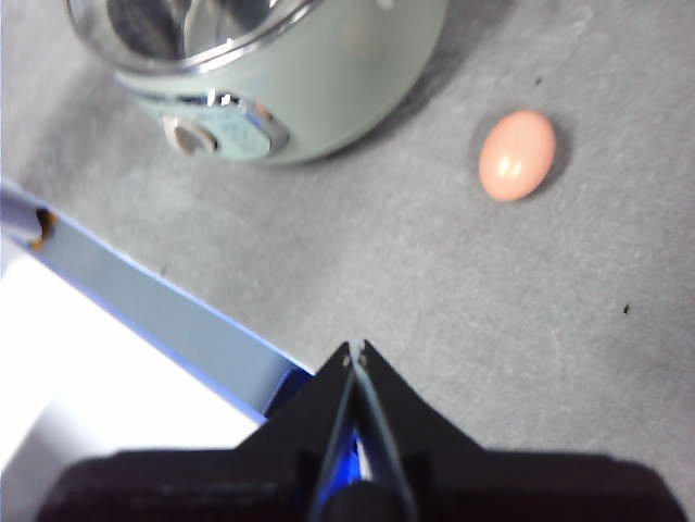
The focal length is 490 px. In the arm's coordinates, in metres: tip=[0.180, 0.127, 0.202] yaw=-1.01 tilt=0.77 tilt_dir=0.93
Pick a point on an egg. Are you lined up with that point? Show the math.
Egg: at (518, 156)
Going straight down, the gripper lands at: (454, 400)
Error right in the image ≈ 0.052 m
Error up in the image ≈ 0.142 m
Image right, in the arm's axes = (cos(yaw), sin(yaw)) = (cos(-1.01), sin(-1.01)) = (0.532, -0.847)
Image up, in the arm's axes = (-sin(yaw), cos(yaw)) = (0.847, 0.532)
Move = error right * image right + error up * image up = 0.052 * (0.532, -0.847) + 0.142 * (0.847, 0.532) = (0.148, 0.032) m
Goal = tip + move = (0.180, 0.127) + (0.148, 0.032) = (0.328, 0.159) m
Distance to move = sqrt(0.148^2 + 0.032^2) = 0.151 m
Lined up (within 0.02 m)? 0.151 >= 0.02, so no
